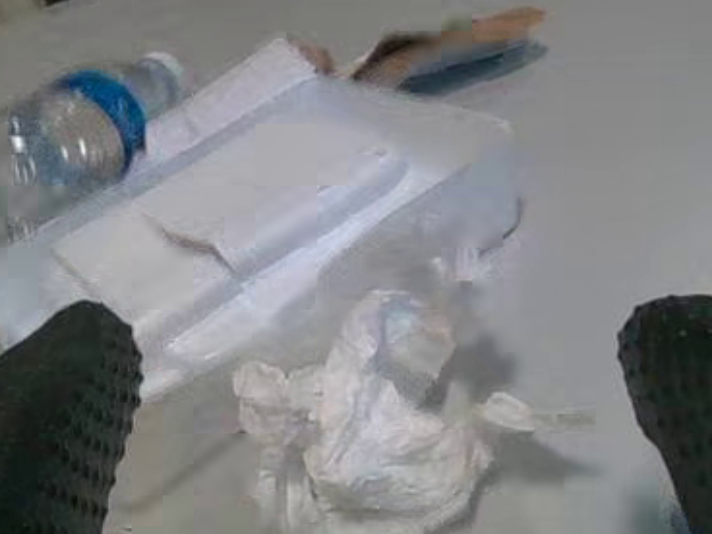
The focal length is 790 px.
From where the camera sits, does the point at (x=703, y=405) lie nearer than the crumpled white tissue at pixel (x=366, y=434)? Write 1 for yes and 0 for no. 1
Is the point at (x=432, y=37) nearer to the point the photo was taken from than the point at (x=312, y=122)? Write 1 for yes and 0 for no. 0
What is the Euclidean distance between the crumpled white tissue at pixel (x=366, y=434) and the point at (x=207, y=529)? 4.8cm
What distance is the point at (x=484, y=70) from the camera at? 35.7cm
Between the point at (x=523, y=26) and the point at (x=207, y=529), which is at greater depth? the point at (x=523, y=26)
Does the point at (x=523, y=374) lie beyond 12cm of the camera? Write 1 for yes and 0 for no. 1
